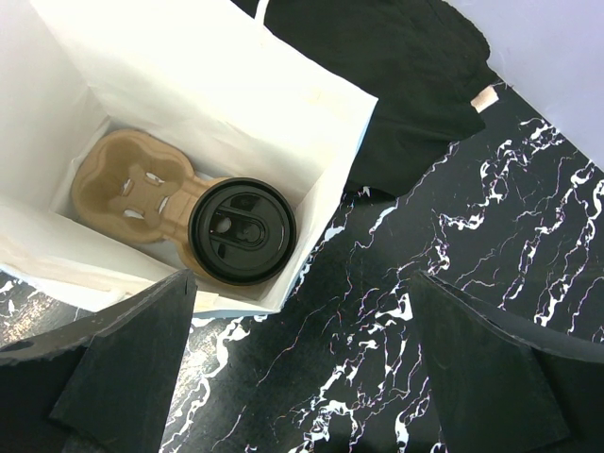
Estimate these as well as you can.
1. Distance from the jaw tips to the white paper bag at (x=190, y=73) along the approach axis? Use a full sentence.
Looking down the gripper's axis, the fingertips are behind the white paper bag at (x=190, y=73) by 15.4 cm.
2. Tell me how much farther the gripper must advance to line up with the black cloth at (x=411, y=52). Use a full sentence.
The black cloth at (x=411, y=52) lies ahead of the gripper tips, along the gripper axis, by 35.8 cm.
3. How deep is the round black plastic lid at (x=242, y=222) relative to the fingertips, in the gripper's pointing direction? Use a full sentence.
Looking down the gripper's axis, the fingertips are behind the round black plastic lid at (x=242, y=222) by 11.4 cm.
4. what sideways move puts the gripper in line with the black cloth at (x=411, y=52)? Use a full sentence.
Laterally, the black cloth at (x=411, y=52) lies away from the gripper tips by 12.8 cm to the right.
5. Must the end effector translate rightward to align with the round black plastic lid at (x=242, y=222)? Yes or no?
no
